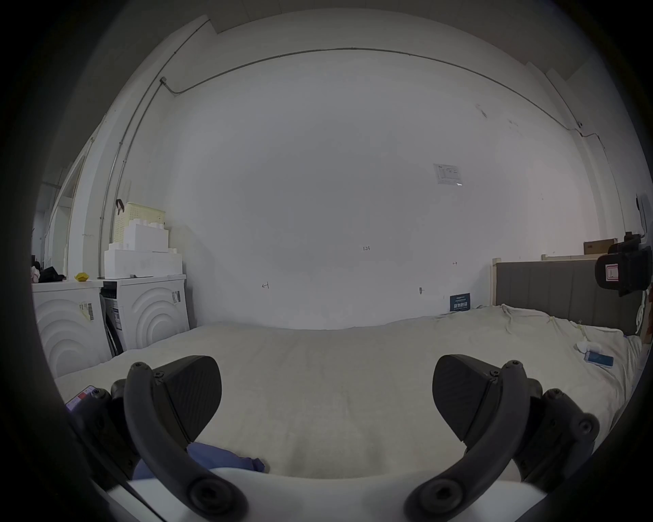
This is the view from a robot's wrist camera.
[request] Can you tell how far the spot at pixel (x=469, y=251) is from the camera (cm)? Answer in JSON.
[reply] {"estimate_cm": 110.9}
[request] Of the spot at pixel (x=298, y=376) and the spot at pixel (x=332, y=108), which lies nearer to the camera? Answer in JSON.
[reply] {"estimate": "spot at pixel (x=298, y=376)"}
[request] Which is further off, the spot at pixel (x=249, y=243) or the spot at pixel (x=420, y=389)? Answer in JSON.
[reply] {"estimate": "spot at pixel (x=249, y=243)"}
[request] What is the distance between the camera and the spot at pixel (x=312, y=281) (cm)? Answer in JSON.
[reply] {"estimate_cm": 116.9}
[request] how far between the spot at pixel (x=469, y=251) and the spot at pixel (x=298, y=376)
In cm, please. Answer in JSON.
[reply] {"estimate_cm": 129.9}
[request] what depth is the spot at pixel (x=425, y=125) at
In cm, please. Answer in JSON.
[reply] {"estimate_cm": 113.8}
[request] Please estimate how far the spot at pixel (x=420, y=389) lies from the spot at pixel (x=312, y=281). In cm, please. Answer in JSON.
[reply] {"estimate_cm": 86.0}
